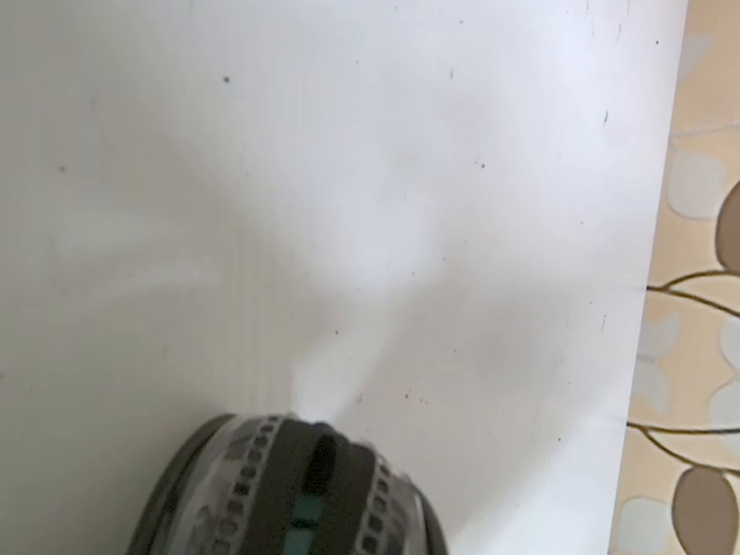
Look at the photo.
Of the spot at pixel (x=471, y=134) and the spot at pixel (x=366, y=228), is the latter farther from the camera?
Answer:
No
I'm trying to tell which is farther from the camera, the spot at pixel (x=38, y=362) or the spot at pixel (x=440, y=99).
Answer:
The spot at pixel (x=440, y=99), I'd say.
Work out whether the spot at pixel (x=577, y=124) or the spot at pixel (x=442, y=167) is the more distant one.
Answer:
It's the spot at pixel (x=577, y=124).
